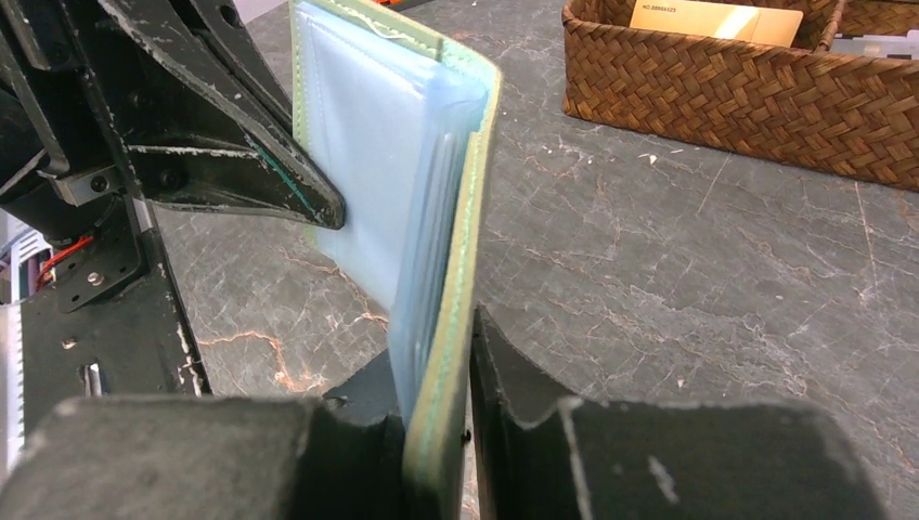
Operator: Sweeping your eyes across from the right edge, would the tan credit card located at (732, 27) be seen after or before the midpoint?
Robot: Before.
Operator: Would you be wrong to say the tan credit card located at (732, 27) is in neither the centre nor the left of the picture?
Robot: No.
